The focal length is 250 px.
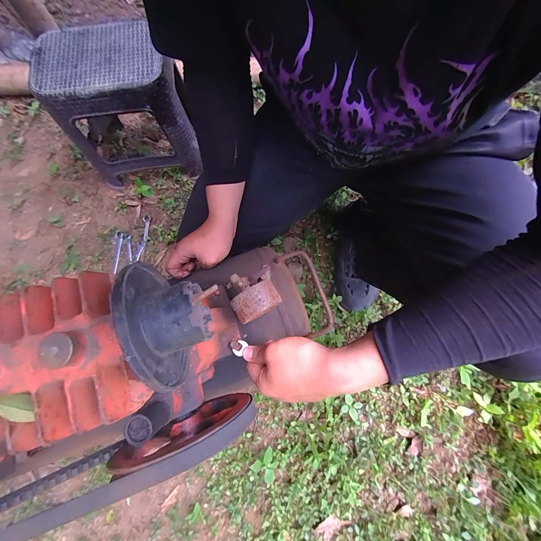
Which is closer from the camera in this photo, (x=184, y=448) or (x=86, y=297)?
(x=86, y=297)

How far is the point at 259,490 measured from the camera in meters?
0.564

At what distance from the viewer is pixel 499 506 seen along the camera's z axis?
53.3cm

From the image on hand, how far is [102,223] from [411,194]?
81.1 centimetres

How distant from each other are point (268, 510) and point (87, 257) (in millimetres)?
784

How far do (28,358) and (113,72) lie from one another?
602mm

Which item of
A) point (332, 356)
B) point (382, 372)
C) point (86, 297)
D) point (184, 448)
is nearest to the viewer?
point (86, 297)

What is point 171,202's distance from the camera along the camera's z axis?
0.768m

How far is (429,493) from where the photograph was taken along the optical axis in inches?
21.46

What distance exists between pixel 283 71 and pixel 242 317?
250 mm

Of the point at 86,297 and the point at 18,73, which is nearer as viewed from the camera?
the point at 86,297

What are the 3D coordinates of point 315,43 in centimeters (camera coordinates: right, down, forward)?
(3.9, -19.7, 22.0)

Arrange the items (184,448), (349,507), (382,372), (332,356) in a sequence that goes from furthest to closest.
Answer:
(349,507) > (332,356) > (382,372) > (184,448)

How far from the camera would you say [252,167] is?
44.1 centimetres

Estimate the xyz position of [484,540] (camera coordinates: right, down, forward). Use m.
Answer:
(0.432, 0.544, 0.508)

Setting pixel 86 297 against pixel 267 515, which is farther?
pixel 267 515

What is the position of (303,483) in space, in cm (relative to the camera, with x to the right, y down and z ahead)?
(7.5, 47.7, 56.6)

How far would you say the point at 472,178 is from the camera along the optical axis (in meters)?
0.346

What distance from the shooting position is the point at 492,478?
1.810ft

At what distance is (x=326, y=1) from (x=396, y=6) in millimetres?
54

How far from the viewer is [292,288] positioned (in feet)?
1.360

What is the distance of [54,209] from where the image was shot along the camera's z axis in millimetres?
769

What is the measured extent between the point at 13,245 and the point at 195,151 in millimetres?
599
